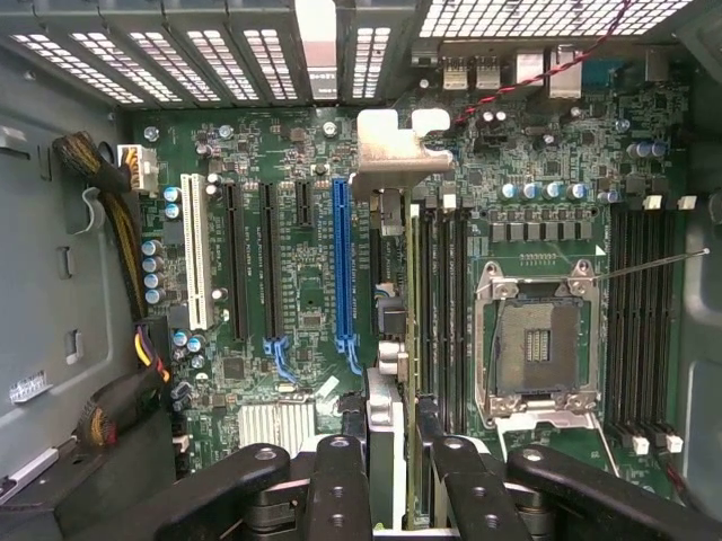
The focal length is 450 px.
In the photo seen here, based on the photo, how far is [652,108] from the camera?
25.8 centimetres

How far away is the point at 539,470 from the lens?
0.313 ft

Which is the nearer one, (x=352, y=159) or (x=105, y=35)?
(x=105, y=35)

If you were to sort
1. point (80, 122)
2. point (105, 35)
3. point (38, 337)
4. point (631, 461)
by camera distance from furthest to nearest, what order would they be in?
1. point (631, 461)
2. point (80, 122)
3. point (38, 337)
4. point (105, 35)

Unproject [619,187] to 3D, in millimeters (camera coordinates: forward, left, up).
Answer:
(260, -154, 52)

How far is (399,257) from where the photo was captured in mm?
257

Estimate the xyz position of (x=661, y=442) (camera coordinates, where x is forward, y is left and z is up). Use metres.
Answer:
(0.258, -0.177, -0.098)

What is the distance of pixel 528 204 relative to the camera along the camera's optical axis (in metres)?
0.26

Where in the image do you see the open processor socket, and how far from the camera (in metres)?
(536, 339), 0.265 metres

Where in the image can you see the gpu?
(386,283)

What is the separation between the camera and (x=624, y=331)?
26.8 cm

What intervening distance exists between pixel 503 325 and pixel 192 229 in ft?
0.61

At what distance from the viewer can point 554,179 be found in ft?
0.85

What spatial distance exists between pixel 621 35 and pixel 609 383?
19.2cm

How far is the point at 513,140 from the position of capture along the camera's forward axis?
0.836ft

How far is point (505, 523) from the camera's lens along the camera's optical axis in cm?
7.4

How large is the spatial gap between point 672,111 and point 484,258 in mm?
141

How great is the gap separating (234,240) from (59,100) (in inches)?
4.03

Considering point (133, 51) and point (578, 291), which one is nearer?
point (133, 51)
